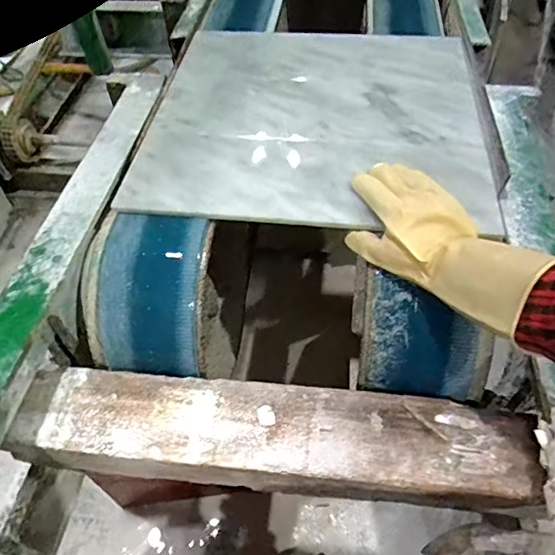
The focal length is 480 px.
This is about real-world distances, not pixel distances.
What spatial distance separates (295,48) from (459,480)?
0.66 metres

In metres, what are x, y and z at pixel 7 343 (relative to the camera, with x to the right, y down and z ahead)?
(-0.283, 0.070, 0.507)

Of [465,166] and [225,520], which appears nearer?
[465,166]

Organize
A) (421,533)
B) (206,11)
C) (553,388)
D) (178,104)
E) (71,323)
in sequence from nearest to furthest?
(553,388) < (71,323) < (178,104) < (206,11) < (421,533)

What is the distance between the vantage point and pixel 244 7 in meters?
0.88

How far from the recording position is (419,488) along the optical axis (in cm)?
47.6

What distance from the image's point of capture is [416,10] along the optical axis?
0.86 meters

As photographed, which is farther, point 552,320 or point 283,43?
point 283,43

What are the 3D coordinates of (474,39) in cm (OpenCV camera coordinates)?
(31.7, -38.1, 77.5)

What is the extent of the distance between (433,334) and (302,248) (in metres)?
0.96

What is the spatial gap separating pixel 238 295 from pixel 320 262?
69.4cm

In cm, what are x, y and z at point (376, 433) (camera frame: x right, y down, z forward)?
(10.4, 16.3, 50.4)

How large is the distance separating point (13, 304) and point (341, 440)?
387mm

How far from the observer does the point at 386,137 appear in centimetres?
64.2

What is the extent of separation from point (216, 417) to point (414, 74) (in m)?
0.56

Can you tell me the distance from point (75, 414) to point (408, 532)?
2.613 ft

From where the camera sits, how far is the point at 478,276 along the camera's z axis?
422 mm

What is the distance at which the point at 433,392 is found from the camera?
532mm

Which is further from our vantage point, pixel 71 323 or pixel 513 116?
pixel 513 116

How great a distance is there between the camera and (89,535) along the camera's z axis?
1.02 metres

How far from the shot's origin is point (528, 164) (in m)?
0.66

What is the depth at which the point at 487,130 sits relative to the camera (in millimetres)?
629

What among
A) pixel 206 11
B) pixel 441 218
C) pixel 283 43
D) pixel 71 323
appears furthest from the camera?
pixel 206 11
